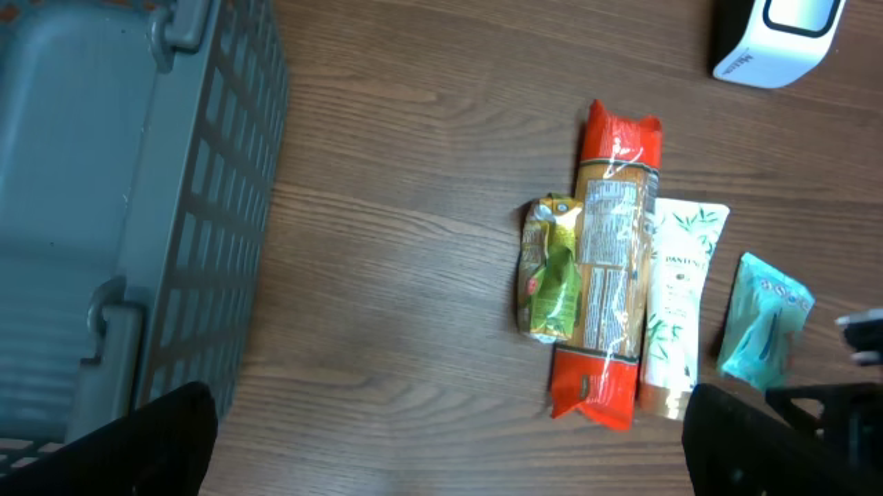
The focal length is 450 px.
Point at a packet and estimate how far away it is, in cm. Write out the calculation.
Location: (549, 283)
Endpoints: (548, 342), (550, 195)
Size in the image = √((550 - 548)² + (342 - 195)²) = 147 px
True size ≈ 12.8 cm
Depth = focal length × true size / size in the image = 450 × 12.8 / 147 = 39.2 cm
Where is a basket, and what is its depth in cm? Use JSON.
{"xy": [108, 309], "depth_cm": 14.6}
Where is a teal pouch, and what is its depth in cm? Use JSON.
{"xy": [770, 301], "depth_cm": 43.9}
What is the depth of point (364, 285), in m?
0.428
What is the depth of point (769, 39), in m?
0.428
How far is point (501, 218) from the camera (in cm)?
44.8
